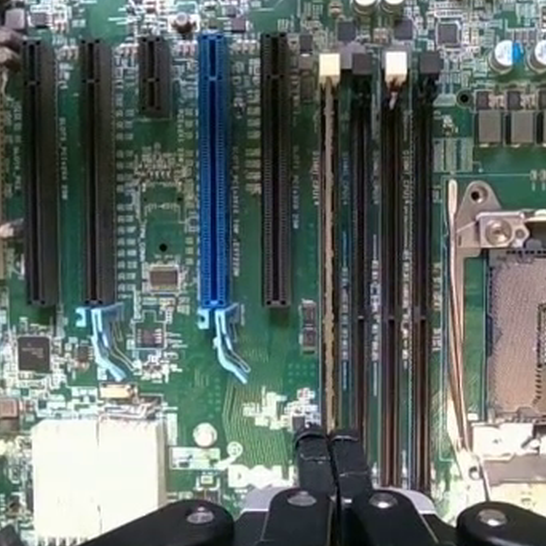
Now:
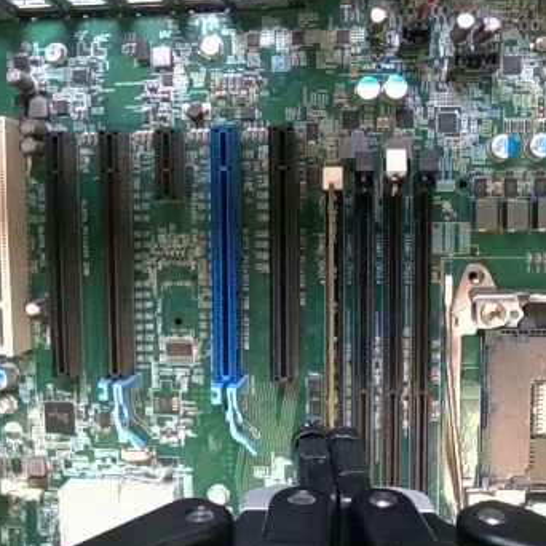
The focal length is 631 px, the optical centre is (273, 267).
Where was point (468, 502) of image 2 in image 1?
[472, 438]
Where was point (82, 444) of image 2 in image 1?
[58, 382]
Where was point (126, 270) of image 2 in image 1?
[108, 192]
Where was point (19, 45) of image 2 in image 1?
out of view
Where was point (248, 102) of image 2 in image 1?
[238, 13]
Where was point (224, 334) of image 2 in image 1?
[212, 259]
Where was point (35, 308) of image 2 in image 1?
[9, 231]
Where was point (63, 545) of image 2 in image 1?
[35, 490]
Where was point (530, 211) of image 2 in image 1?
[535, 124]
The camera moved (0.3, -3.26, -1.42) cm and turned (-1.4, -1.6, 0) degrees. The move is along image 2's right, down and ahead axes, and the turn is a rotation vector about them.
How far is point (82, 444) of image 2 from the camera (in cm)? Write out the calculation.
In image 1: (58, 382)
Lens distortion: small
Corrected for the turn = (58, 382) rotated by (1.4, 1.6, 0) degrees = (78, 365)
Parallax in y = 365 - 444 = -79 px
Pixels from centre = 365 - 267 = 98 px
Depth = (focal length × move down - pixels from centre × move ahead) / parallax = (631 × (-3.26) - 98 × (-1.42)) / (-79) = (-2057.06 - (-139.16)) / (-79) = -1917.9 / (-79) = 24.3 cm
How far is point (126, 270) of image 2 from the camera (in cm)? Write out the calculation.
In image 1: (108, 192)
Lens distortion: small
Corrected for the turn = (108, 192) rotated by (1.4, 1.6, 0) degrees = (126, 177)
Parallax in y = 177 - 270 = -93 px
Pixels from centre = 177 - 267 = -90 px
Depth = (focal length × move down - pixels from centre × move ahead) / parallax = (631 × (-3.26) - (-90) × (-1.42)) / (-93) = (-2057.06 - 127.8) / (-93) = -2184.86 / (-93) = 23.5 cm
